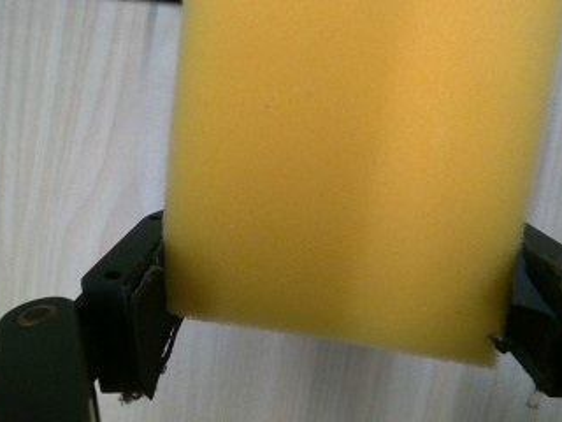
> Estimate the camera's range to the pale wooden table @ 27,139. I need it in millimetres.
It's 169 millimetres away.
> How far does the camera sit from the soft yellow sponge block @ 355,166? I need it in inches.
Approximately 2.7 inches.
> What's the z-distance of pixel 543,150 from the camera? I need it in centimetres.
About 13.4 centimetres from the camera.
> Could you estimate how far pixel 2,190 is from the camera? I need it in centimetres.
It's roughly 17.2 centimetres from the lens.
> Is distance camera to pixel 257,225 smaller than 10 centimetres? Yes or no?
Yes.
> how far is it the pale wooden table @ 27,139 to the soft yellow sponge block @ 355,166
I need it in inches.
Approximately 6.4 inches.
